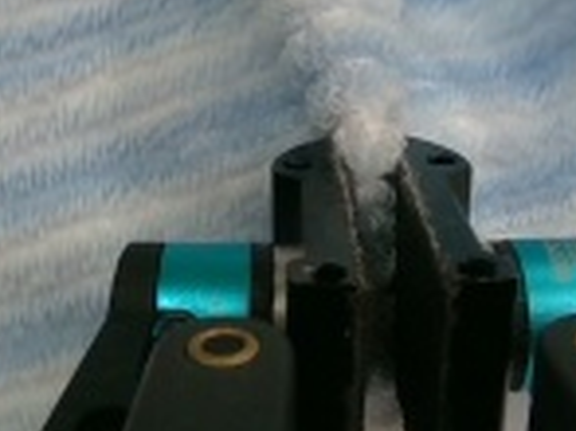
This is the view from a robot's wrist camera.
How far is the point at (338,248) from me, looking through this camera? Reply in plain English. In this image, the depth of the point at (338,248) is roughly 8.6 centimeters.
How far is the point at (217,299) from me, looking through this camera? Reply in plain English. In this image, the depth of the point at (217,299) is roughly 8.5 centimeters.
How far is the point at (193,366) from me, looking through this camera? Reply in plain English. In this image, the depth of the point at (193,366) is roughly 6.9 centimeters.
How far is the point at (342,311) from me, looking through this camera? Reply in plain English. In this image, the depth of the point at (342,311) is roughly 8.0 centimeters.
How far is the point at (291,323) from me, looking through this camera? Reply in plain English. In this image, the depth of the point at (291,323) is roughly 8.1 centimeters.
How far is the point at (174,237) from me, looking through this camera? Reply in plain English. In this image, the depth of the point at (174,237) is roughly 13.0 centimeters.
